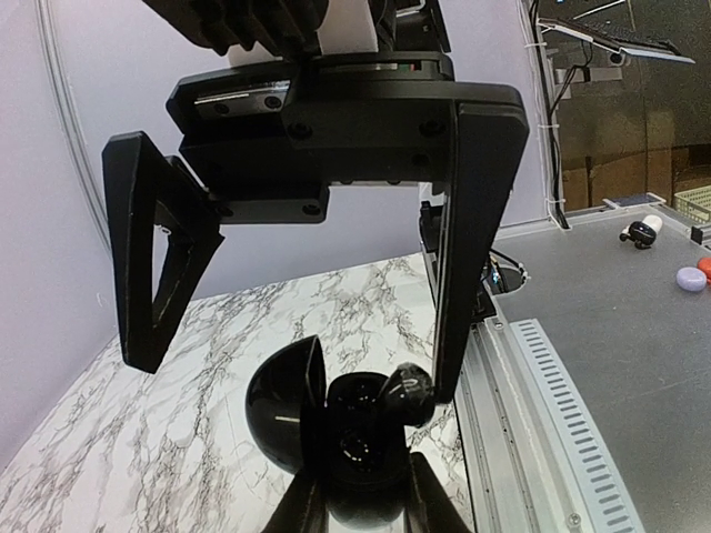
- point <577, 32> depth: 47.0 cm
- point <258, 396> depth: 8.5 cm
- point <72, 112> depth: 66.4 cm
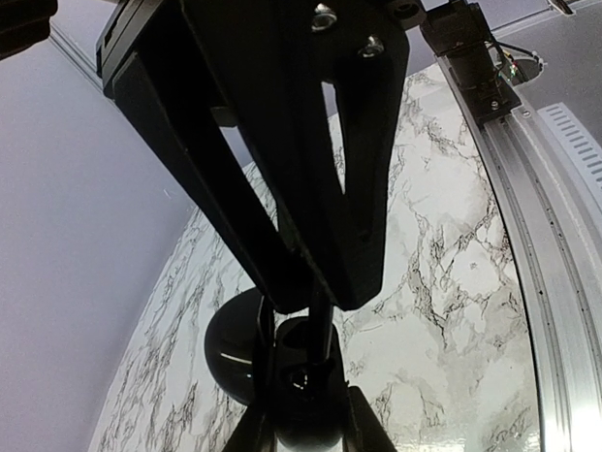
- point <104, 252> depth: 66.2 cm
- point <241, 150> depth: 85.3 cm
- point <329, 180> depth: 6.3 cm
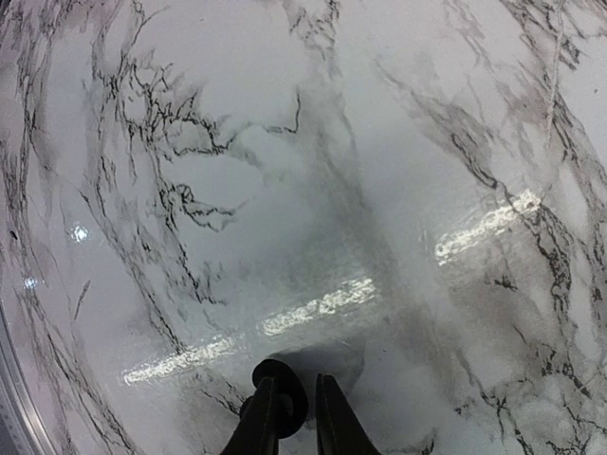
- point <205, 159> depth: 11.7 cm
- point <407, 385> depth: 9.2 cm
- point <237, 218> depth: 11.2 cm
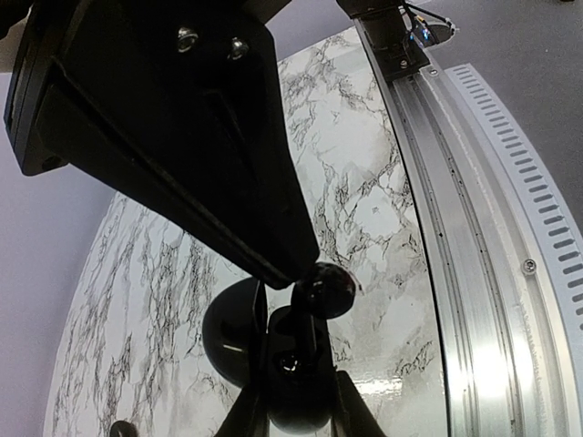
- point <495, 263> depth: 19.5 cm
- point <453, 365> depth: 17.5 cm
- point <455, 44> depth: 34.8 cm
